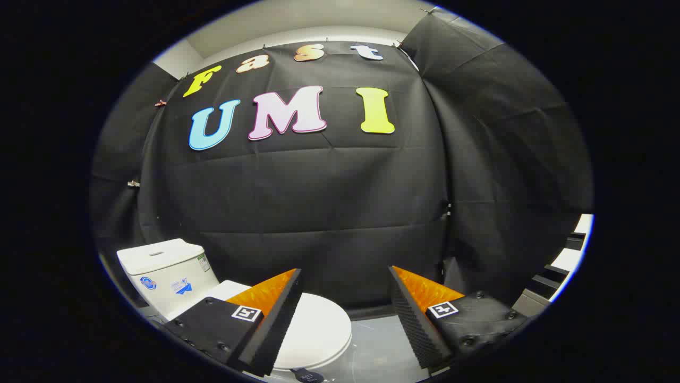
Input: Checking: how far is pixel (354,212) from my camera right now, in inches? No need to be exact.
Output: approx. 29 in
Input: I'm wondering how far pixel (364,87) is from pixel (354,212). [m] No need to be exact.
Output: approx. 0.72 m
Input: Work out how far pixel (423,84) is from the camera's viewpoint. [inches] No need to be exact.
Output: approx. 28 in
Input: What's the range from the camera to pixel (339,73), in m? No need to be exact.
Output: approx. 0.69 m
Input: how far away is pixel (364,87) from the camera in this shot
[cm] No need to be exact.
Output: approx. 70 cm
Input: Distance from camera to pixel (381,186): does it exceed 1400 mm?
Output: no
